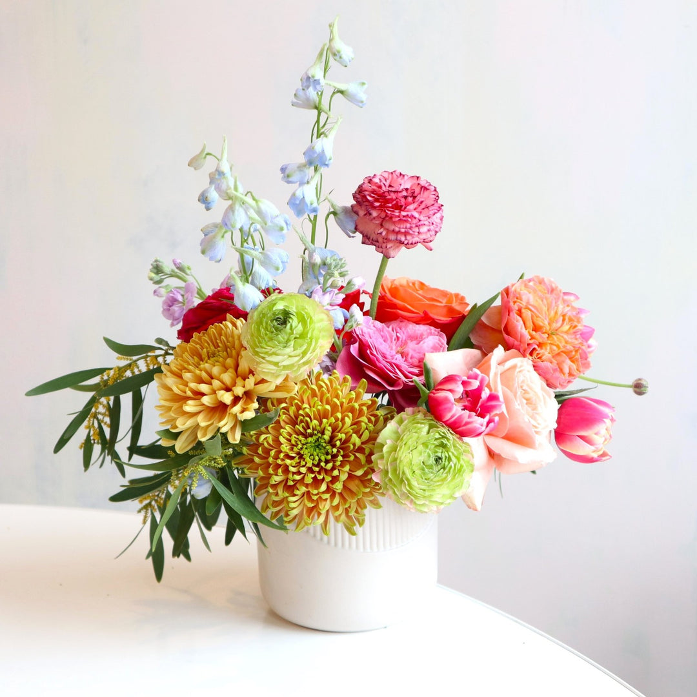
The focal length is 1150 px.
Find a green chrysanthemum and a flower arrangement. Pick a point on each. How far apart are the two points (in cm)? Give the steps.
Green chrysanthemum: at (317, 454), depth ≈ 79.0 cm
Flower arrangement: at (332, 363), depth ≈ 84.4 cm
Offset across the image ≈ 6.3 cm
Depth offset = 84.4 - 79.0 = 5.4 cm
Distance = √(offset across the image² + depth offset²) = √(6.3² + 5.4²) = 8.3 cm
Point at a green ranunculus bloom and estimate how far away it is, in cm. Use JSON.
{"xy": [421, 462], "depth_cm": 76.6}
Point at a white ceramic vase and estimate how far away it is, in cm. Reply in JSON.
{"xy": [350, 571], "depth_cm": 85.1}
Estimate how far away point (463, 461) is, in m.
0.778
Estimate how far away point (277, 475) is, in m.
0.786
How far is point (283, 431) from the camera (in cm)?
78.9
